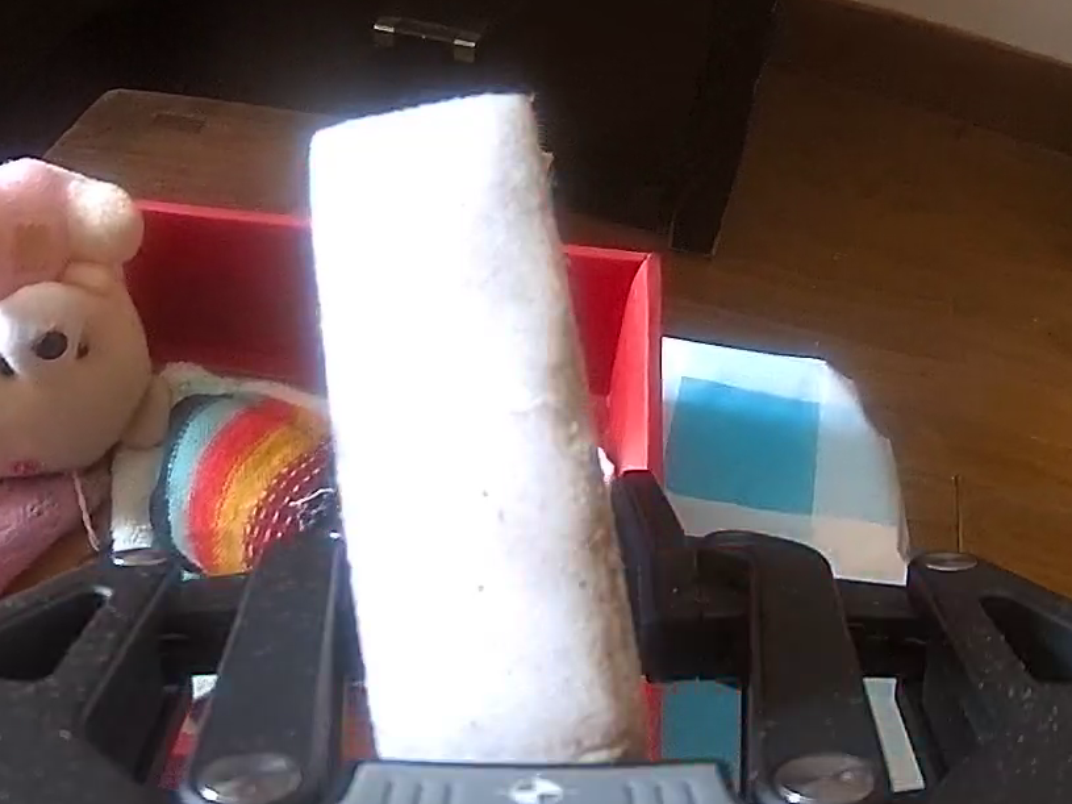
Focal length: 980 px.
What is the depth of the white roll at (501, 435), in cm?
7.1
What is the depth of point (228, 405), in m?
0.276
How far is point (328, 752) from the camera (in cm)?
6.0
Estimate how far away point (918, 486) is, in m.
0.679
